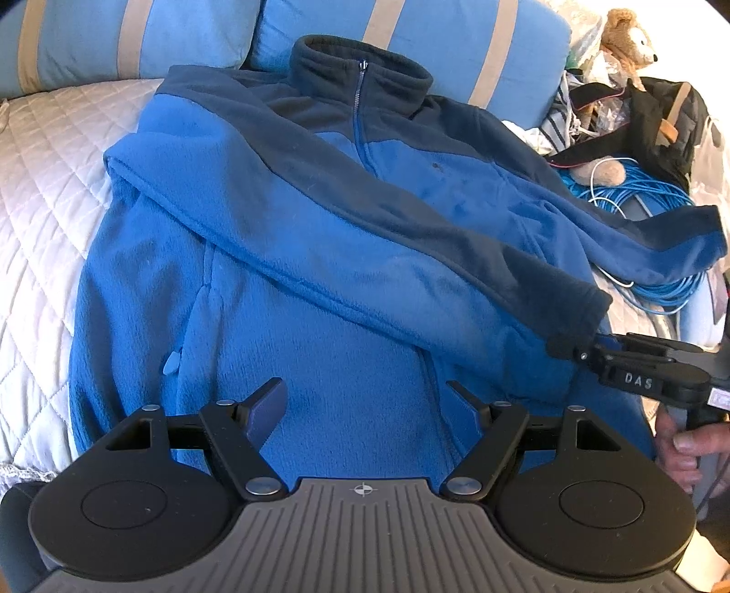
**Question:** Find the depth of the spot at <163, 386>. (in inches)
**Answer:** Roughly 6.5 inches

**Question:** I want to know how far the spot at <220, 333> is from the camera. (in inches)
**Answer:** Roughly 7.6 inches

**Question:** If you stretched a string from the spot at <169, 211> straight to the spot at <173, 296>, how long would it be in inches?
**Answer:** Roughly 2.7 inches

